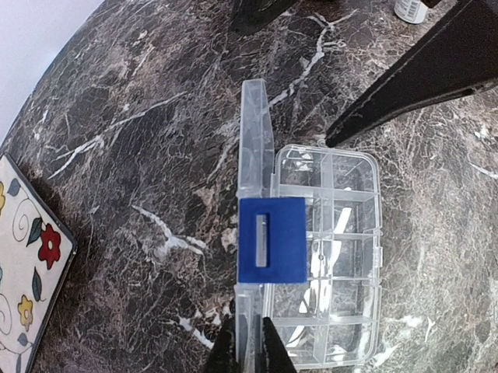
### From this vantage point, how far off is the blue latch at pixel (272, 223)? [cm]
Roughly 7 cm from the viewpoint.

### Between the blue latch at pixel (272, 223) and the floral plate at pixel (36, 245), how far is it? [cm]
My estimate is 24 cm.

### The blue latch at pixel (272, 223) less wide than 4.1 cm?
yes

